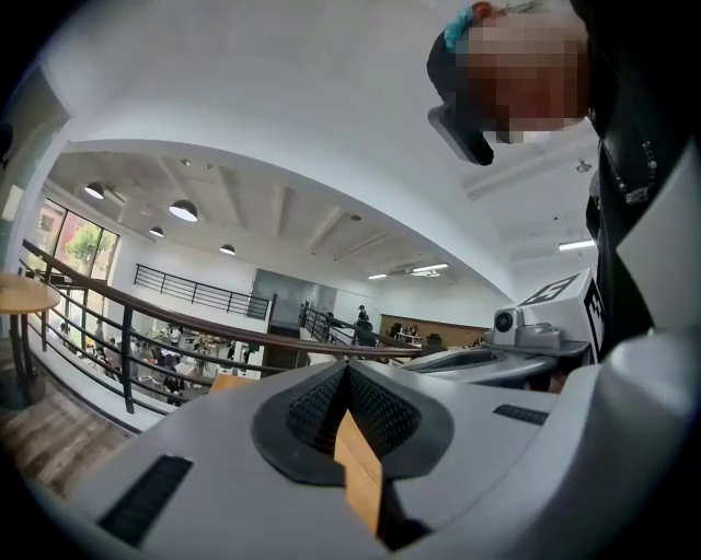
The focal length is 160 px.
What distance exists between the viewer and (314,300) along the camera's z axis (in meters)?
6.796

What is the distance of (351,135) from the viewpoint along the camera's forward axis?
4.407ft

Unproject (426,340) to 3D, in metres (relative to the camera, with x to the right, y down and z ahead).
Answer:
(2.577, 2.016, 5.006)

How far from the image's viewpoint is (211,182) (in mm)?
3050

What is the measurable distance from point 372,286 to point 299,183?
650.6cm

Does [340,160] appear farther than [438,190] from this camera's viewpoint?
No

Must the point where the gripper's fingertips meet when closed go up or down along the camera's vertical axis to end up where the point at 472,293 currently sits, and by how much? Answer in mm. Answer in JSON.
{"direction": "down", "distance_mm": 343}

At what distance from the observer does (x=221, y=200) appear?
3829 mm

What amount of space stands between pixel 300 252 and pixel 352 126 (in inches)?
216.96

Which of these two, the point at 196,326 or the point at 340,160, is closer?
the point at 196,326

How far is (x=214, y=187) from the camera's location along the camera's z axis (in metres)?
3.267

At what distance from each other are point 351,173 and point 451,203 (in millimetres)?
1564

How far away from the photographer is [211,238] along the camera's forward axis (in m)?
5.031

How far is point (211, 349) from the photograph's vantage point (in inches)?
241.17

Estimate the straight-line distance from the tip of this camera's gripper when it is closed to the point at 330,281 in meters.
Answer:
6.794

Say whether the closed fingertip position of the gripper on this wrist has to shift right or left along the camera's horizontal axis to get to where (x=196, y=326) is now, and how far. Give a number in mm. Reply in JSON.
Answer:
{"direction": "left", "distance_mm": 910}

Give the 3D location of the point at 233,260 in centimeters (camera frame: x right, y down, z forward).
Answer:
(-442.4, -74.3, 561.8)

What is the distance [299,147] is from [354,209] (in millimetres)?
697

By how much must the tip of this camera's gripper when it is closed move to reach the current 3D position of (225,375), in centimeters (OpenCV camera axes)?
(-66.8, 45.9, 57.9)

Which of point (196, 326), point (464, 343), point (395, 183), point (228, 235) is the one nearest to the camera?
point (196, 326)

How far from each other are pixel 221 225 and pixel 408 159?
6.576 m

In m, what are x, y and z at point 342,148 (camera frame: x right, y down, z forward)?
(-0.059, -1.208, 1.275)

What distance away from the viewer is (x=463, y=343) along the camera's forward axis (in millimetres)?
3998

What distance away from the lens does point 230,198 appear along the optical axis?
12.155 ft

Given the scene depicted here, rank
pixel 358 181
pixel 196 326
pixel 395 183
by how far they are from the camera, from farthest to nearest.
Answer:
pixel 395 183
pixel 358 181
pixel 196 326

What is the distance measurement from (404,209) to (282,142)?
1229 millimetres

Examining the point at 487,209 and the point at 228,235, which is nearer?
the point at 487,209
